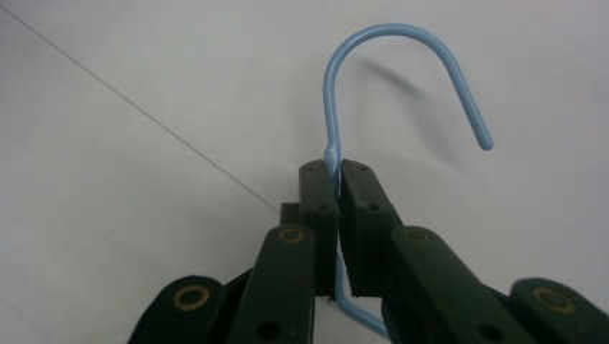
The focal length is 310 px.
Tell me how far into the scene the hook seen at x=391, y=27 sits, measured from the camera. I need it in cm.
10.2
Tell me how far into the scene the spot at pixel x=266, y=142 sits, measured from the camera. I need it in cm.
12.8
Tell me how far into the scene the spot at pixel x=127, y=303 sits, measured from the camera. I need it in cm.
12.1
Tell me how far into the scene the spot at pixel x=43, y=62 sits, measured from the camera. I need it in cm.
13.4
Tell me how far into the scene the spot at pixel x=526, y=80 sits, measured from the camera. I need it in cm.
12.9
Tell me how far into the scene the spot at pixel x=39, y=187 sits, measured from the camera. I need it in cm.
12.7
